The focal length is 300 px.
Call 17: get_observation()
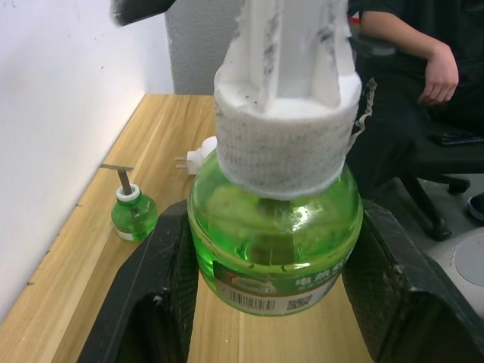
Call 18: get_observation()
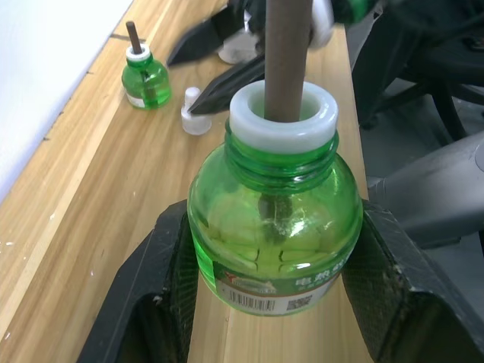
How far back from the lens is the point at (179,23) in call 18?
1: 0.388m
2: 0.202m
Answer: 1: 0.388m
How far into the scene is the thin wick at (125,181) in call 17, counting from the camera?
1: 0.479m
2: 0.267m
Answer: 2: 0.267m
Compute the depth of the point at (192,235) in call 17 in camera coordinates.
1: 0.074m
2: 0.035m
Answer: 1: 0.074m
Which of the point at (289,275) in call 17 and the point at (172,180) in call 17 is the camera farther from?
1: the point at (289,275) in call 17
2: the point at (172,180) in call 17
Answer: 2: the point at (172,180) in call 17
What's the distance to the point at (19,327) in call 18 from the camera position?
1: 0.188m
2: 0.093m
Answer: 1: 0.188m
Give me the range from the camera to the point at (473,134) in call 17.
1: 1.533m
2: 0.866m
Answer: 2: 0.866m
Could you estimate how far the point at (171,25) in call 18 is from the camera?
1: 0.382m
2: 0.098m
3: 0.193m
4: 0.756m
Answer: 1: 0.382m
